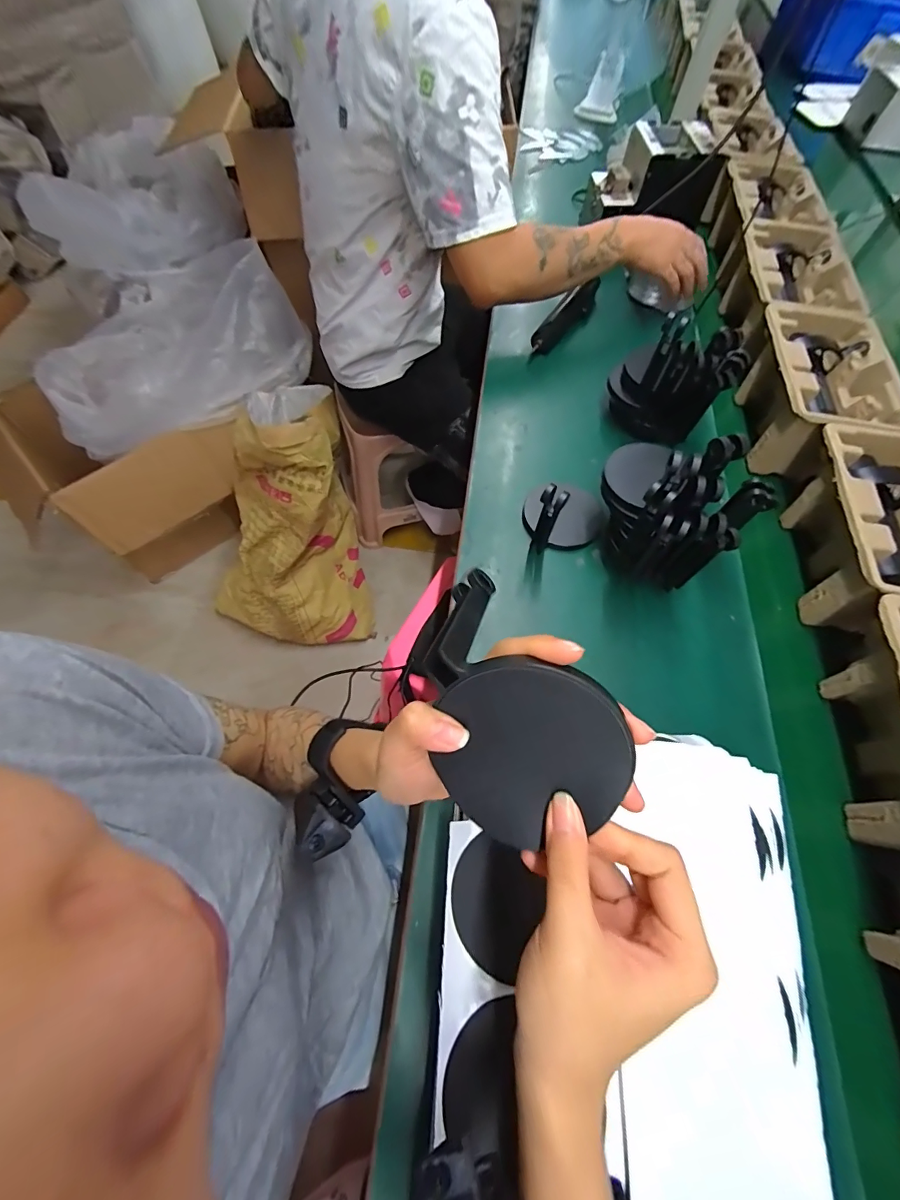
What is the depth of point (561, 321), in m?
0.704
